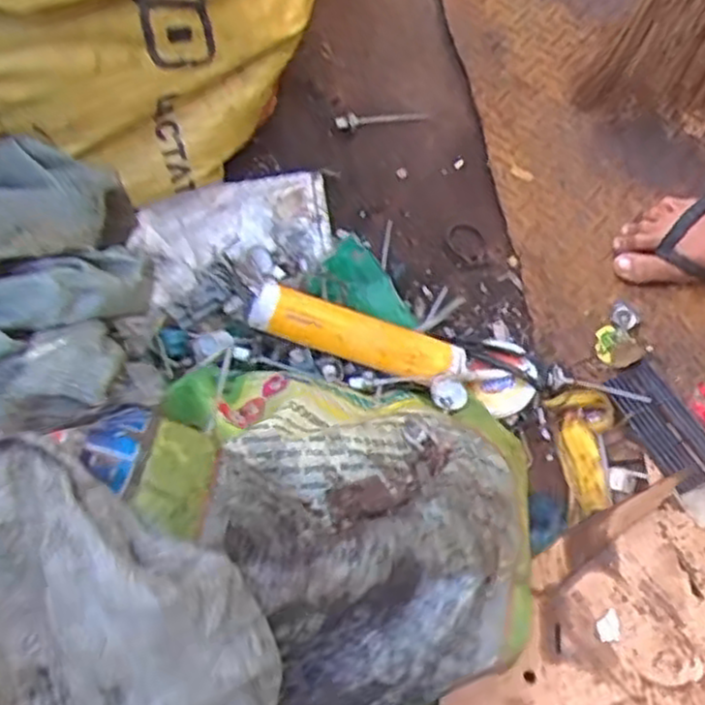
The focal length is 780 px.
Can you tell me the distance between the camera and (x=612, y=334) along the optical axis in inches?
33.46

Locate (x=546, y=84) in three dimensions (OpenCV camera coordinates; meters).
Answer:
(0.243, -0.335, 0.962)

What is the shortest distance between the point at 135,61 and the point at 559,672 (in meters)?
0.655

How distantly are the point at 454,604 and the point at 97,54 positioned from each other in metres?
0.554

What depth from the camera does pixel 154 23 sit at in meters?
0.708

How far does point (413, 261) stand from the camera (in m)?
0.901

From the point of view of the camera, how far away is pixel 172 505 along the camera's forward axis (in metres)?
0.464

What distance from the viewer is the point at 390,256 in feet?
2.960

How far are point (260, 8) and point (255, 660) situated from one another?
2.101 ft

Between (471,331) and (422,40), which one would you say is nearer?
(471,331)

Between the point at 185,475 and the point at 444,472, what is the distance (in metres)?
0.212

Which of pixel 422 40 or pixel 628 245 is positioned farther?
pixel 422 40

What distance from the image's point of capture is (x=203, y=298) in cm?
81.9

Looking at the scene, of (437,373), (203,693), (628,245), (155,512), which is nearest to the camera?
(203,693)

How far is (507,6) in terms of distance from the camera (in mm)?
993

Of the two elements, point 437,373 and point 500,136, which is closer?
point 437,373

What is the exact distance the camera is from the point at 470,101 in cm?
99.4

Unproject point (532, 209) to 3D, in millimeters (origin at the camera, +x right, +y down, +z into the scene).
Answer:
(210, -167, 905)

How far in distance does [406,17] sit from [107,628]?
2.863 feet

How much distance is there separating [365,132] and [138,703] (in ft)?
2.382

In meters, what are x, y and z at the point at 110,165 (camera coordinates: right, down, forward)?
(-0.243, -0.189, 0.778)

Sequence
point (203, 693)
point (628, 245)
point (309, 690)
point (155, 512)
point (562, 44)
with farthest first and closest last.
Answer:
point (562, 44) → point (628, 245) → point (309, 690) → point (155, 512) → point (203, 693)

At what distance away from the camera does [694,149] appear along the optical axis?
3.018 feet
